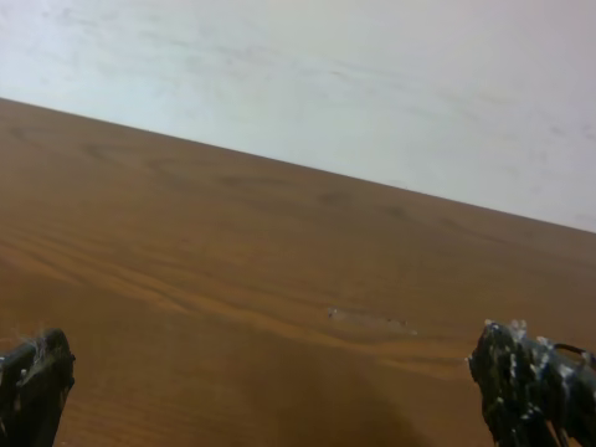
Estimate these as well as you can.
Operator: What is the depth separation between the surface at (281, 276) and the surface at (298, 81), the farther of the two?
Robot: Around 15.6cm
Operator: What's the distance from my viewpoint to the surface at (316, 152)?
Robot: Around 58.9cm
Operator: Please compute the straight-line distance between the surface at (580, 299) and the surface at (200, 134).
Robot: Around 51.7cm
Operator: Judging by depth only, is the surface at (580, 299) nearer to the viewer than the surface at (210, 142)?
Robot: Yes
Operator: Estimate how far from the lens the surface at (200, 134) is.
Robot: Around 59.1cm
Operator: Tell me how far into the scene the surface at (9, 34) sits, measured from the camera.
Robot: Around 54.6cm
